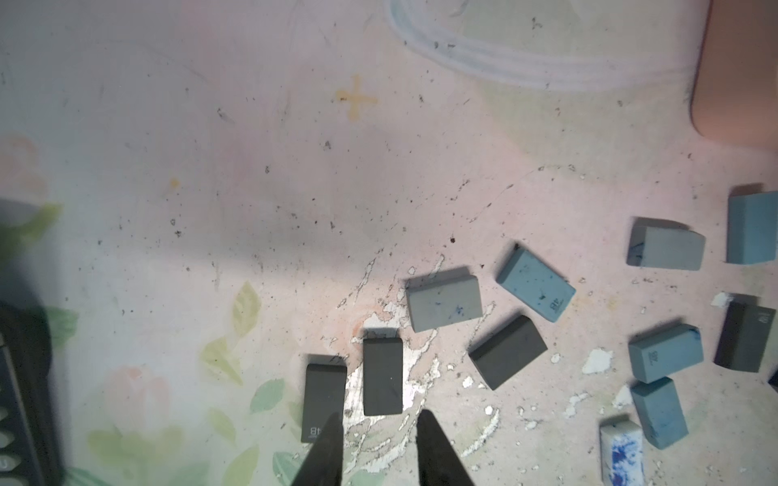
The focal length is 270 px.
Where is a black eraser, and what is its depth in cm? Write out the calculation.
Pixel: (382, 390)
Edge pixels: (382, 338), (382, 415)
Size in pixels = 415 - 338 = 77 px
Actual size ≈ 4.6 cm
Distance from the camera = focal length * actual size / size in pixels = 270 * 4.6 / 77 = 16.1 cm
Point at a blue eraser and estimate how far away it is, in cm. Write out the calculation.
Pixel: (528, 279)
Edge pixels: (507, 263), (565, 306)
Size in pixels = sqrt((565 - 507)^2 + (306 - 263)^2) = 72 px
Actual size ≈ 4.6 cm
Distance from the camera = focal length * actual size / size in pixels = 270 * 4.6 / 72 = 17.2 cm
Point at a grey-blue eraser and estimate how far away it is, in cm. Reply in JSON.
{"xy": [665, 351], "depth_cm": 18.4}
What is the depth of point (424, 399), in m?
0.180
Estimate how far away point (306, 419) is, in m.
0.169
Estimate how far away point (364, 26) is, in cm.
15.1
